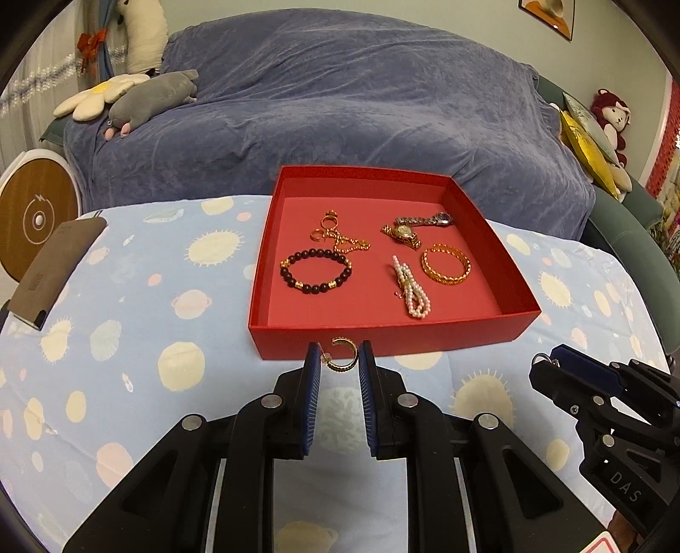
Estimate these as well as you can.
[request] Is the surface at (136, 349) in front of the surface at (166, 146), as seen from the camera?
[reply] Yes
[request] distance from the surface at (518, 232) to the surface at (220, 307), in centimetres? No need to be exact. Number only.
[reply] 44
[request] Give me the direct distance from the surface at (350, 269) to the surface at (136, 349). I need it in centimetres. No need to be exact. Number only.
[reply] 22
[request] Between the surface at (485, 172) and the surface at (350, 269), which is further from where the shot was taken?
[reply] surface at (485, 172)
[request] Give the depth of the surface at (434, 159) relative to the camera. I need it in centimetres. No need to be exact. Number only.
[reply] 68
